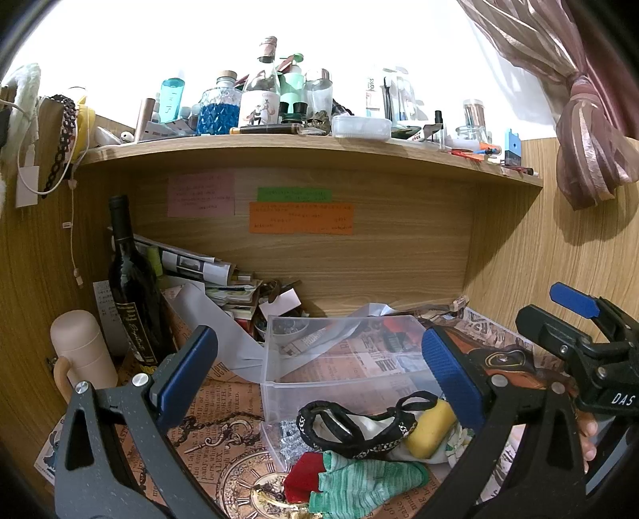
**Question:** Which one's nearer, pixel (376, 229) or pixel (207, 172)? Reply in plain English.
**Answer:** Pixel (207, 172), by the look of it.

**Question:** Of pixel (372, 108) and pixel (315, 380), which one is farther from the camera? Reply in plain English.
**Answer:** Pixel (372, 108) is more distant.

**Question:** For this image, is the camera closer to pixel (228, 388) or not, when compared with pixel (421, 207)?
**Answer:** yes

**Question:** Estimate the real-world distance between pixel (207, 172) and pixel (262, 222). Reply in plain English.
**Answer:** 15.3 centimetres

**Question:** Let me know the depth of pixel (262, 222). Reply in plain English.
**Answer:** Roughly 46.8 centimetres from the viewpoint.

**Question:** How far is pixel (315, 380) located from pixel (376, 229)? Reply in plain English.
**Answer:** 32.0 centimetres or so.

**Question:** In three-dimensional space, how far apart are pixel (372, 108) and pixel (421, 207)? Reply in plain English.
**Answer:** ~23.8 centimetres

